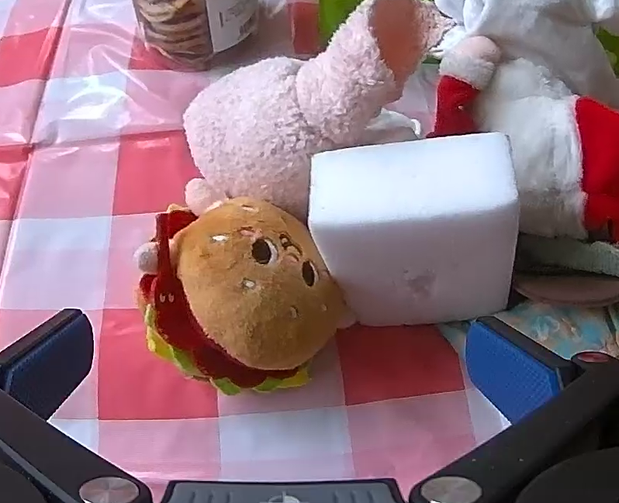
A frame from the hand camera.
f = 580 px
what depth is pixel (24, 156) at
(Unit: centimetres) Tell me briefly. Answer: Looking through the camera, pixel (24, 156) is about 32.0 centimetres away.
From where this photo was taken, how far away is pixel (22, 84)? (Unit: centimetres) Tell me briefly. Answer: Pixel (22, 84) sits 34.9 centimetres from the camera.
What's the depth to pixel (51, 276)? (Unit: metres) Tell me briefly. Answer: Pixel (51, 276) appears at a camera distance of 0.281 metres.
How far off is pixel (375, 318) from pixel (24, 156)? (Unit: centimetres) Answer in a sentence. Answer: Taking depth into account, pixel (24, 156) and pixel (375, 318) are 22.9 centimetres apart.
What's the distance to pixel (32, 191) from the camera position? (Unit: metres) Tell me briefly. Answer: Pixel (32, 191) is at a depth of 0.307 metres.
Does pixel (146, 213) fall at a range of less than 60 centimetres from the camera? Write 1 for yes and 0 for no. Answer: 1
